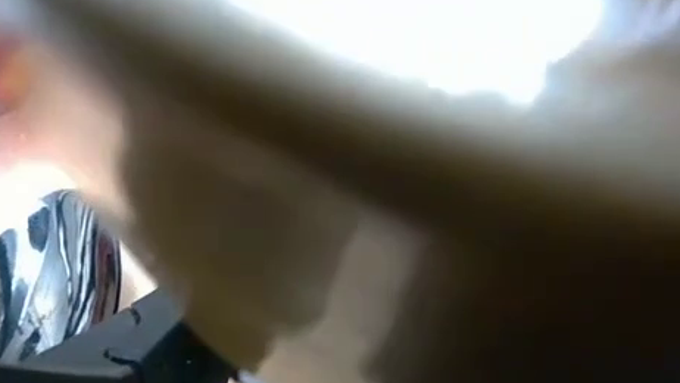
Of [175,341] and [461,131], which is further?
[461,131]

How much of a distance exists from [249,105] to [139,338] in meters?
0.098

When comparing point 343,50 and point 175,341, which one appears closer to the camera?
point 175,341

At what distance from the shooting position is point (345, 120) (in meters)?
0.148

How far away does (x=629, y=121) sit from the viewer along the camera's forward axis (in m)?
0.154

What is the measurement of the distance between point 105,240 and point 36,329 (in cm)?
2.3

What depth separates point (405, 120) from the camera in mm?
150

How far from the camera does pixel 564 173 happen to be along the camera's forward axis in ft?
0.458

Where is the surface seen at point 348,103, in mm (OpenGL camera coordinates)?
(3, 28, -152)

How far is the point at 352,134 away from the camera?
14.5 centimetres

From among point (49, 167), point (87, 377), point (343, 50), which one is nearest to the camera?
point (87, 377)

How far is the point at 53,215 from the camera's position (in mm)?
110

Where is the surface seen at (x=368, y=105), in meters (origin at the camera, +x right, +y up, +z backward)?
(0.009, 0.027, -0.152)

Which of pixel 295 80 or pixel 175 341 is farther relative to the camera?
pixel 295 80

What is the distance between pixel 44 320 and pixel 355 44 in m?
0.124

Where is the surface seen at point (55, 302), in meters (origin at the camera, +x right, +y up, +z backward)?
(-0.062, -0.024, -0.103)

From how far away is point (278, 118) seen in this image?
0.148 m

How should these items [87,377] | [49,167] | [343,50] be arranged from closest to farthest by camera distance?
[87,377] < [49,167] < [343,50]

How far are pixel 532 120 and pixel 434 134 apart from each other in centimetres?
3.3

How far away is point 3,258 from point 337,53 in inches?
4.48

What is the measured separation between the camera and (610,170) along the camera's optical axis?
141mm

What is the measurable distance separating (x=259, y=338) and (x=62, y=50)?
108mm

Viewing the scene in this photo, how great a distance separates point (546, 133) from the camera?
149 mm
